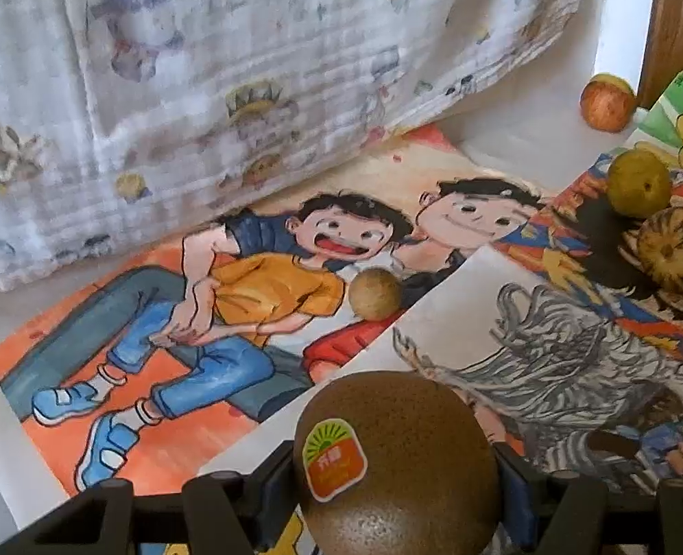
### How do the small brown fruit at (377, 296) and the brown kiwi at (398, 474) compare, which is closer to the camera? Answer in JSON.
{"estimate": "brown kiwi"}

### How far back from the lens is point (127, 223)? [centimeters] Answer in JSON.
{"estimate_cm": 25.4}

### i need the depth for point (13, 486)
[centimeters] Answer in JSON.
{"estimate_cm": 17.4}

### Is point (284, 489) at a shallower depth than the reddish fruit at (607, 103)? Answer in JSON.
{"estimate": true}

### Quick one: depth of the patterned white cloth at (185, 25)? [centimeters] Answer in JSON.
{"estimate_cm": 22.1}

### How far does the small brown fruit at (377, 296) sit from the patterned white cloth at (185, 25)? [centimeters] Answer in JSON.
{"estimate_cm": 16.7}

